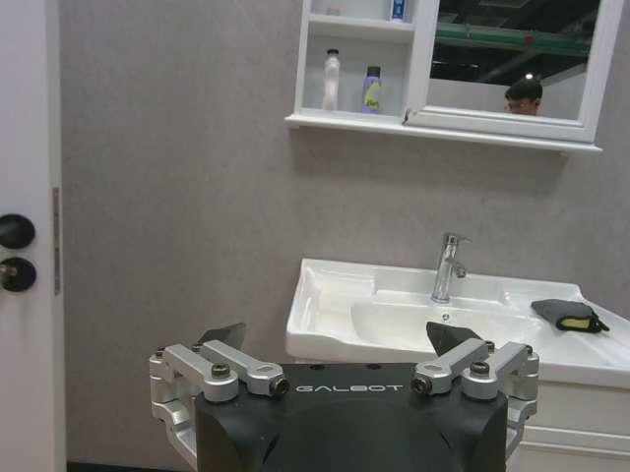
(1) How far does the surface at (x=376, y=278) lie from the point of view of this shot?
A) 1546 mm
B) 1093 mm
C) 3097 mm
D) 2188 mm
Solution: B
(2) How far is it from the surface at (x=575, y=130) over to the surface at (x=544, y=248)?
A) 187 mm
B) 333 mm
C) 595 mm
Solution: B
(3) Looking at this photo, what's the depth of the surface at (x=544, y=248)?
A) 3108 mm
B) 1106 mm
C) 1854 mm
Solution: B
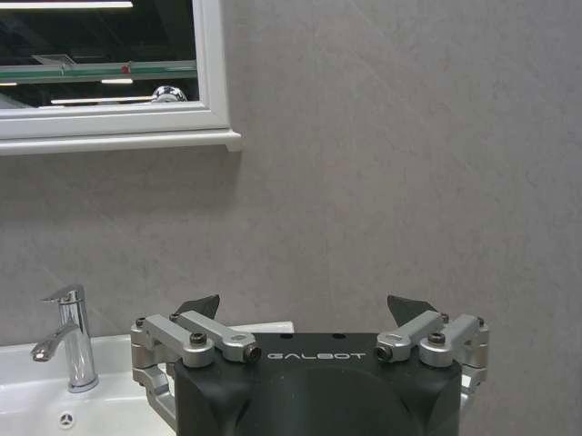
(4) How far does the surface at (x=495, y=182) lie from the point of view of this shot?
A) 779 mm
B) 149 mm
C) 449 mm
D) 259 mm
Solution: A
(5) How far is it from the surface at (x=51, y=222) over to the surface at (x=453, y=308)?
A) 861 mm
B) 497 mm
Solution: A
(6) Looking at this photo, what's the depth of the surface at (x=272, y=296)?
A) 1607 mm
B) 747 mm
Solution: B
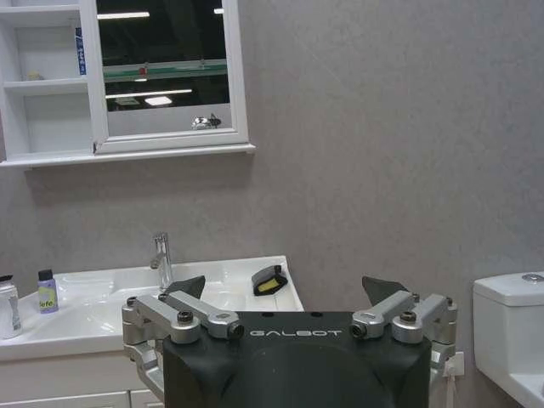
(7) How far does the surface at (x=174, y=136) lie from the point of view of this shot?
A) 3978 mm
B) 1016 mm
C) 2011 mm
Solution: B
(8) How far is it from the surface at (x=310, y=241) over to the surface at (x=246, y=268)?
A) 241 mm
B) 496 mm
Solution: A
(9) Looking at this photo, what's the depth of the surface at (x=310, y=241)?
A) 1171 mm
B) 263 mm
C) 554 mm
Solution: A
